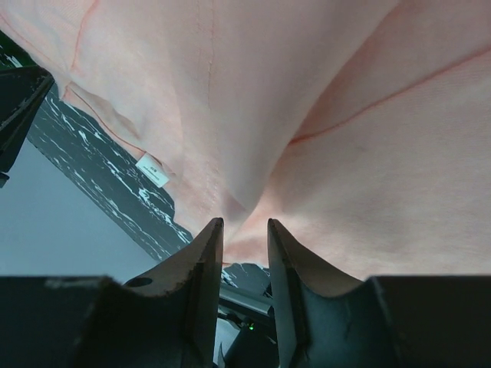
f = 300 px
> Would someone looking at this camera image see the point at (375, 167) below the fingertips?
No.
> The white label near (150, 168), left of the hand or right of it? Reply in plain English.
With the gripper as reference, the white label near (150, 168) sits to the left.
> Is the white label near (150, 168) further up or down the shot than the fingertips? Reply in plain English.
In the shot, the white label near (150, 168) appears further up.
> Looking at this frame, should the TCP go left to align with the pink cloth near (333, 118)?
No
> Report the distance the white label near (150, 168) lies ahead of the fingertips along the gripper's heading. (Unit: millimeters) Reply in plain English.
The approach-axis offset between the TCP and the white label near (150, 168) is 73 mm.
